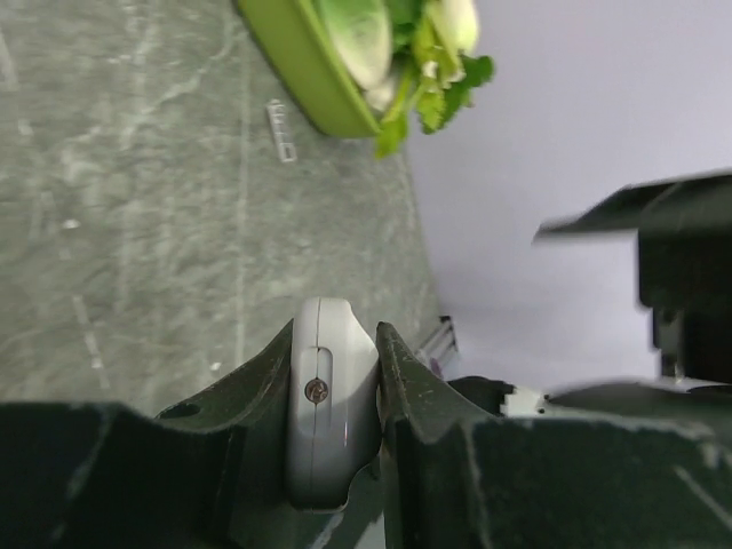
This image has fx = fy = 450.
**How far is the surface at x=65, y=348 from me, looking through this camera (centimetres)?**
Around 25.2 centimetres

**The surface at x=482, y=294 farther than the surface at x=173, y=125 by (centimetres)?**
Around 46.8 centimetres

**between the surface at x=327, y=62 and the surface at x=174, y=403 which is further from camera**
The surface at x=327, y=62

